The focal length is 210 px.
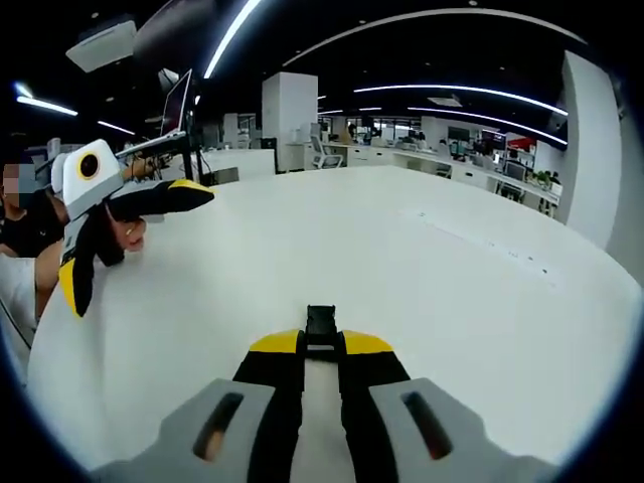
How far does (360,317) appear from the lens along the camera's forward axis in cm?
15.2

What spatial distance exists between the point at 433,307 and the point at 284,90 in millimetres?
5441

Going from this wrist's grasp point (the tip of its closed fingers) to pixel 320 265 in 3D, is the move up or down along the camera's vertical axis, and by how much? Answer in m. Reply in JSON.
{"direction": "up", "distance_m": 0.031}

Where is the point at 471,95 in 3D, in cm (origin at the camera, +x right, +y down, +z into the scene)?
(368.6, -358.6, 329.5)

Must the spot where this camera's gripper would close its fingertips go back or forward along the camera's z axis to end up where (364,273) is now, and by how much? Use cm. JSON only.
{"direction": "forward", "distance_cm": 7.4}

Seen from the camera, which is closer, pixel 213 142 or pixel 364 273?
pixel 364 273

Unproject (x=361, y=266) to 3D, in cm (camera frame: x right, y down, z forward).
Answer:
(4.1, 2.6, 21.2)

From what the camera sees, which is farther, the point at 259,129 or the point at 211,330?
the point at 259,129

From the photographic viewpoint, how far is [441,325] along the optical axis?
136 millimetres

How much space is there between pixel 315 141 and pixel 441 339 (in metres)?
3.79

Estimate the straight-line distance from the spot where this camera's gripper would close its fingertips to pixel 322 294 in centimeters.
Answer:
5.1

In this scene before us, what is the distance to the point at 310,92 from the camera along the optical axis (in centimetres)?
438.4

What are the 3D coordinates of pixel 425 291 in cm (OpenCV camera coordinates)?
(9.4, 4.6, 17.3)

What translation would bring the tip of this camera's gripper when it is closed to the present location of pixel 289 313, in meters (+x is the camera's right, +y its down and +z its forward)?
(-0.037, 0.002, 0.030)

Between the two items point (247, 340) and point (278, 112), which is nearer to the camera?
point (247, 340)

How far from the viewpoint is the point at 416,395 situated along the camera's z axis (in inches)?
2.15

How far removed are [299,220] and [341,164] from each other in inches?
132.46

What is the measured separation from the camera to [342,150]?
3.38 meters

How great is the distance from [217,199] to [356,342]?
0.45m

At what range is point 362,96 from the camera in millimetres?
4766

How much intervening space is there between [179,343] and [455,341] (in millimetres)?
205

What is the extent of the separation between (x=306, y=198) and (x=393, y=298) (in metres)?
0.30

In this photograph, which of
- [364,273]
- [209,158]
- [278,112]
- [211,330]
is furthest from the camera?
[278,112]

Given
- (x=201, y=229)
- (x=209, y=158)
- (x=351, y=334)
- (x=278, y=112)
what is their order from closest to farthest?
1. (x=351, y=334)
2. (x=201, y=229)
3. (x=209, y=158)
4. (x=278, y=112)

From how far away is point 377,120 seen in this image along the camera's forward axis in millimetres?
4992

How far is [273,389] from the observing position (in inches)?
2.39

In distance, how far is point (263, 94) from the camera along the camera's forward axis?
4545 millimetres
